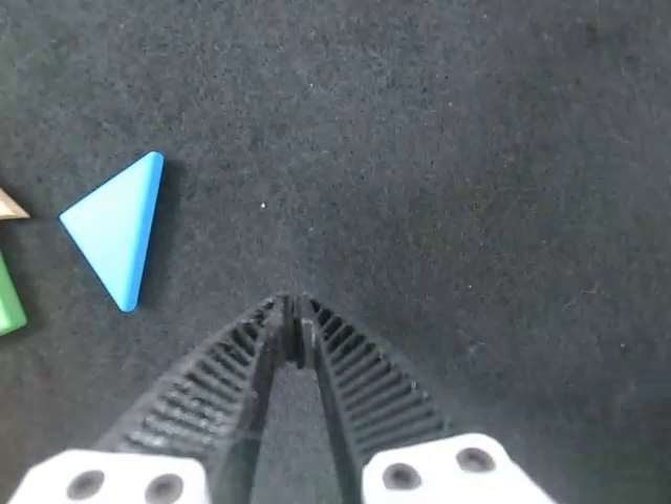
So how far is pixel [576, 198] from the light blue triangle @ [116, 225]? Roughly is fine.

Around 134 millimeters, point to point.

Distance of the light blue triangle @ [116, 225] from camera < 300 millimeters? True or false?

True.

Pixel [540, 414] and pixel [200, 335]: distance? Roughly is fine.

Roughly 103 millimeters.

Report the depth value at pixel [540, 414]. Roughly is fine.

Maybe 138 millimeters.

Give me the depth of pixel [512, 452]. Roughly is fine.

Maybe 138 millimeters.

